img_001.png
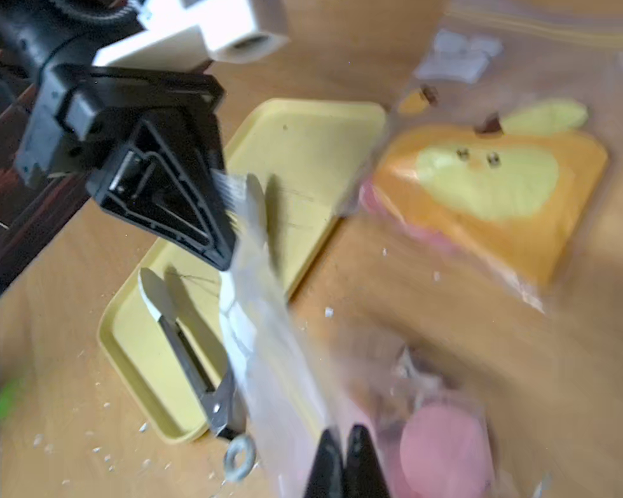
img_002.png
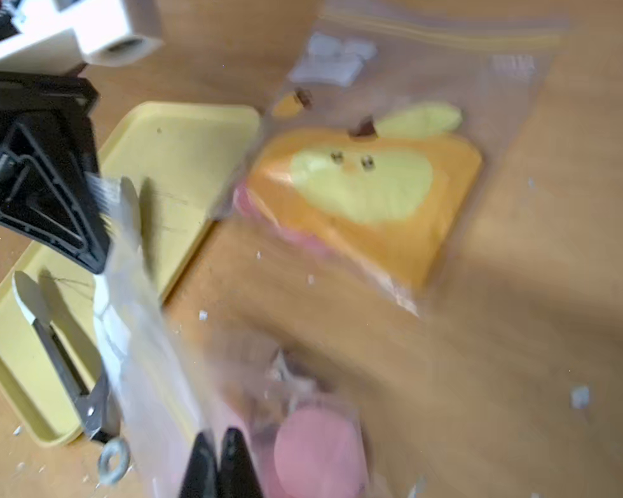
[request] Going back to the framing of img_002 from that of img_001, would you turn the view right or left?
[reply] Right.
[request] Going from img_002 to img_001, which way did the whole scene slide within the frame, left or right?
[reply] Right.
